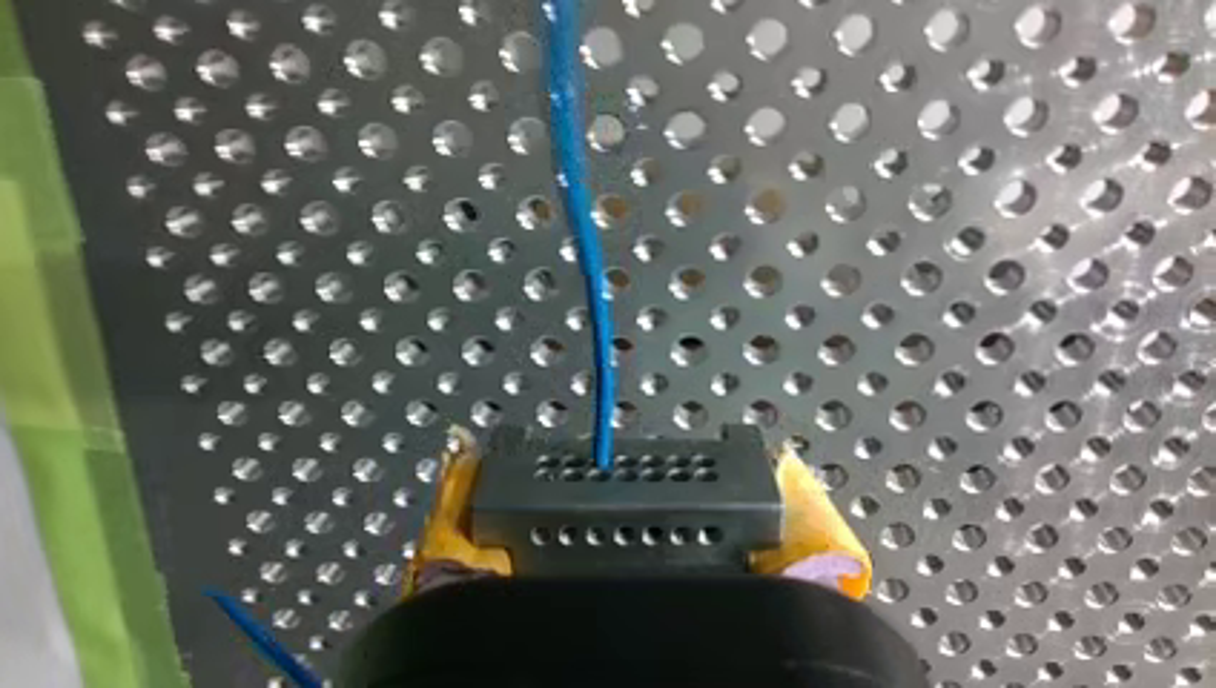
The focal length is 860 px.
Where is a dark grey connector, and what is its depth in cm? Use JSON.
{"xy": [632, 514], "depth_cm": 11.3}
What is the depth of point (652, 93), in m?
0.214
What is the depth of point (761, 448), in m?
0.123
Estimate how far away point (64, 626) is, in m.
0.317
